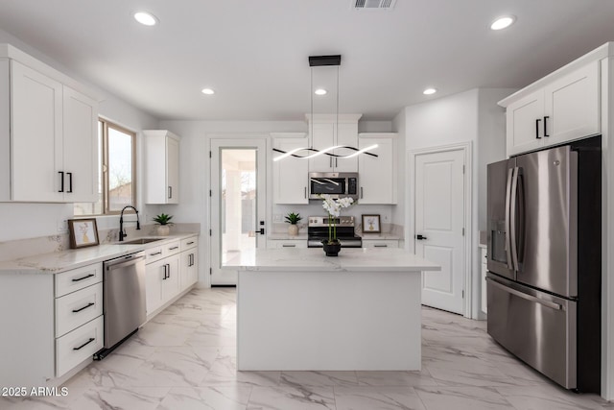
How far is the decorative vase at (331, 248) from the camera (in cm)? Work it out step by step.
Edges: (322, 247), (341, 247)
Physical size ≈ 15.4 cm
Apparent size = 341 − 322 = 19 px
Focal length ≈ 310 px
Distance = focal length × physical size ÷ apparent size = 310 × 15.4 ÷ 19 = 251.3 cm
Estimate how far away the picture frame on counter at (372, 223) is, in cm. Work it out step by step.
Edges: (361, 223), (381, 223)
Physical size ≈ 30.4 cm
Apparent size = 381 − 361 = 20 px
Distance = focal length × physical size ÷ apparent size = 310 × 30.4 ÷ 20 = 471.2 cm
